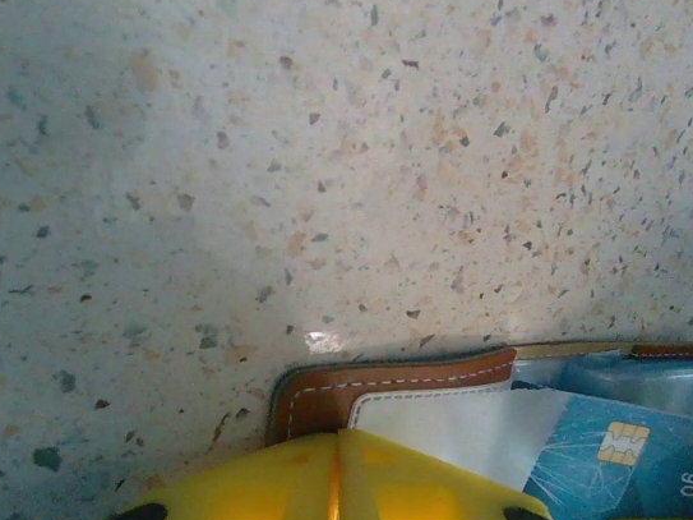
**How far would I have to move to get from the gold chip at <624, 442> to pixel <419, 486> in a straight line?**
roughly 7.1cm

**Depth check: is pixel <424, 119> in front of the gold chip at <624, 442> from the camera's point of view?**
yes

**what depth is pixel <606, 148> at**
roughly 11.1cm

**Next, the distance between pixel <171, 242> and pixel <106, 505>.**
roughly 4.2cm

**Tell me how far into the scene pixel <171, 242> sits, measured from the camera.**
roughly 6.7cm

